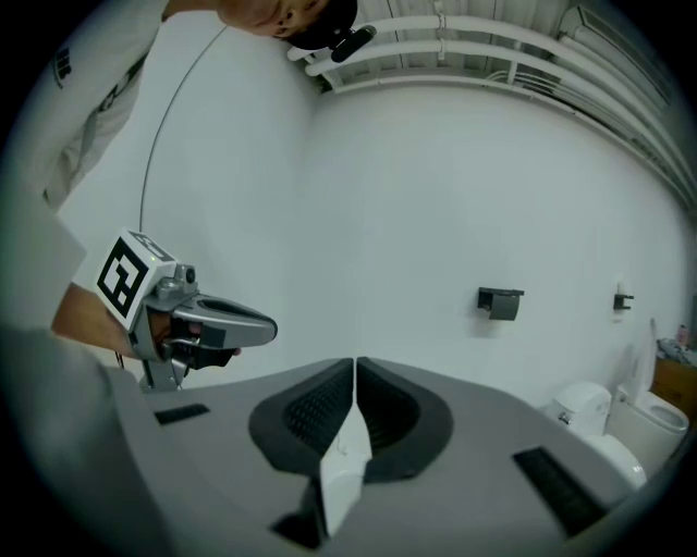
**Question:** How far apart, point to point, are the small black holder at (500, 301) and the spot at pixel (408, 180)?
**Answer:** 70.0 centimetres.

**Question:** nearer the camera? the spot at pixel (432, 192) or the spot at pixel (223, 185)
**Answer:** The spot at pixel (223, 185).

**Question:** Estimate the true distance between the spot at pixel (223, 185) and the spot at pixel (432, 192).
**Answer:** 92.3 centimetres.

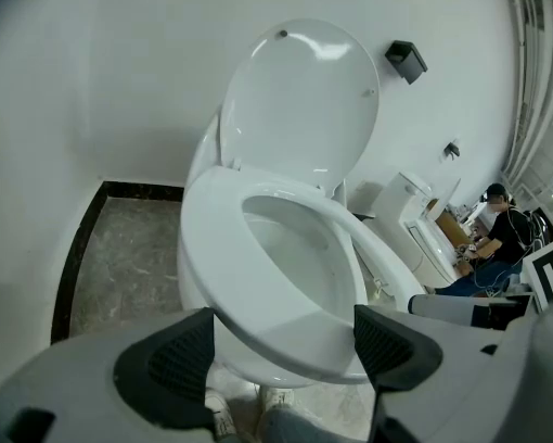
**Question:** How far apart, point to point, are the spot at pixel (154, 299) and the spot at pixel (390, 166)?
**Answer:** 147.8 centimetres.

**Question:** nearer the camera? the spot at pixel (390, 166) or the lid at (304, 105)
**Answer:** The lid at (304, 105).

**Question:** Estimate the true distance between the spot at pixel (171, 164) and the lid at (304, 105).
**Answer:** 57.8 centimetres.

